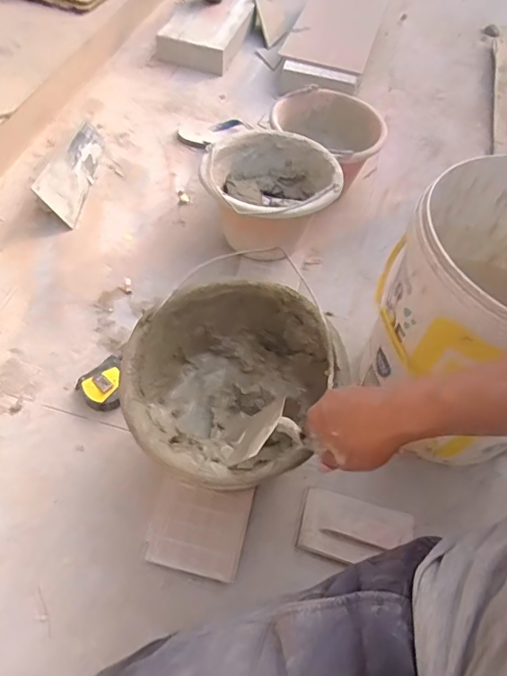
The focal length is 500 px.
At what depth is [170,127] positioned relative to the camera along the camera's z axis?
1.166m

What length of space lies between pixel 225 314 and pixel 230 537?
28.9 cm

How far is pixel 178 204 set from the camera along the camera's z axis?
1.033 m

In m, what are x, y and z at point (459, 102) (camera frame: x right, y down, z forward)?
(0.603, -0.688, 1.430)

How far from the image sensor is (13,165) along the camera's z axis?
3.378ft

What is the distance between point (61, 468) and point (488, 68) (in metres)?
1.717

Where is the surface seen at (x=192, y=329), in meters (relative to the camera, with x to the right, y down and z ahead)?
(-0.085, -0.013, 0.696)

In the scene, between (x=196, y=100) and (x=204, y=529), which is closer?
(x=204, y=529)

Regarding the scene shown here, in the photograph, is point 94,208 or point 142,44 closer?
point 94,208

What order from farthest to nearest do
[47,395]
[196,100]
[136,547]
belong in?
[196,100], [47,395], [136,547]

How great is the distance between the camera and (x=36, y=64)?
1.135 meters

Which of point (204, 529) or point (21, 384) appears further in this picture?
point (21, 384)

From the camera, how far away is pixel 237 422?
0.702 metres

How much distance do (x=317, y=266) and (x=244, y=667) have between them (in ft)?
2.362

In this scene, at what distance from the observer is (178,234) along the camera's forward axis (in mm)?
993

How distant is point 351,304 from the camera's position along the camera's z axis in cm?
91.7

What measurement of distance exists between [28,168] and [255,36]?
2.572 ft

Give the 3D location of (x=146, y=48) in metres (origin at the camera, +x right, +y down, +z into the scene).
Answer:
(-0.286, -0.773, 1.292)

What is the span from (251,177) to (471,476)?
61.3 centimetres

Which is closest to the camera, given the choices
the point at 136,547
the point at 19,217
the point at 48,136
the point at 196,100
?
the point at 136,547

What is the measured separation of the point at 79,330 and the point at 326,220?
0.552 m

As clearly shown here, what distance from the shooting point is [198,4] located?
4.371 ft

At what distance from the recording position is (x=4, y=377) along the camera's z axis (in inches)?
31.30
